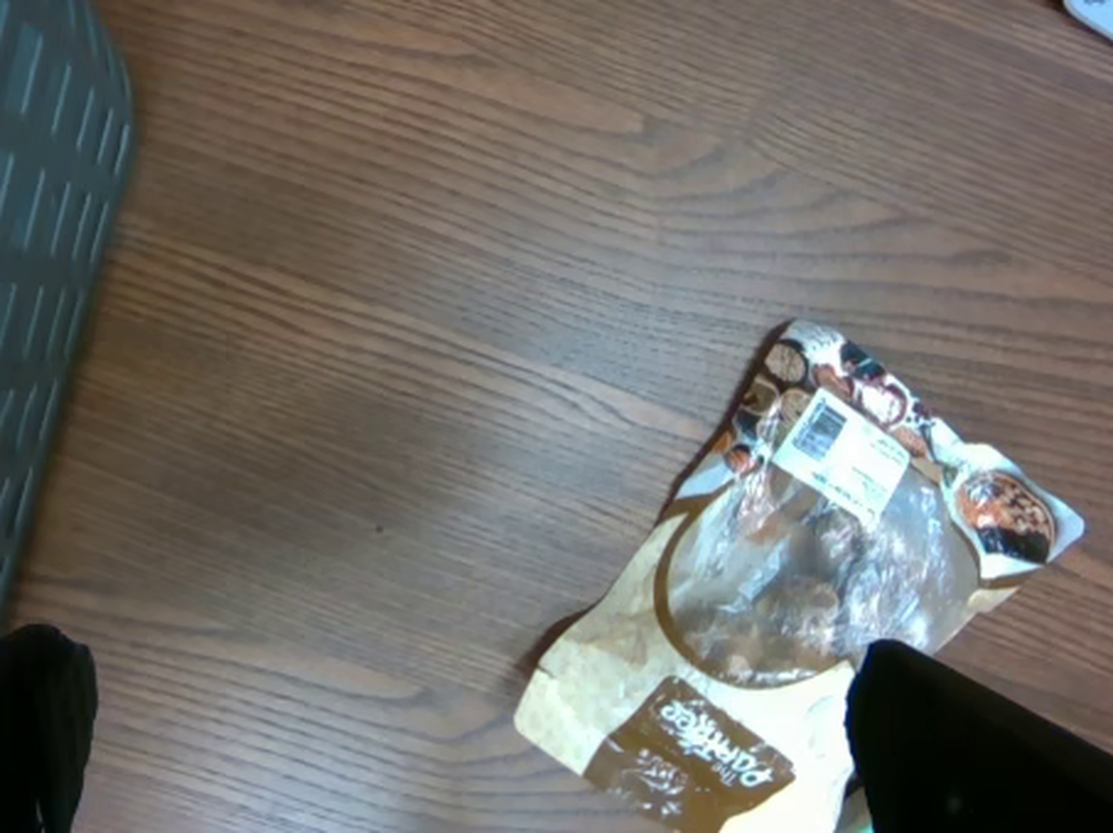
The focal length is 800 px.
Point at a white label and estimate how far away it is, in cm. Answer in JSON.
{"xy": [841, 455], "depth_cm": 34.6}
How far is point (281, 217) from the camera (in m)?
0.361
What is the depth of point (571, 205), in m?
0.366
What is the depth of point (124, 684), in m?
0.370
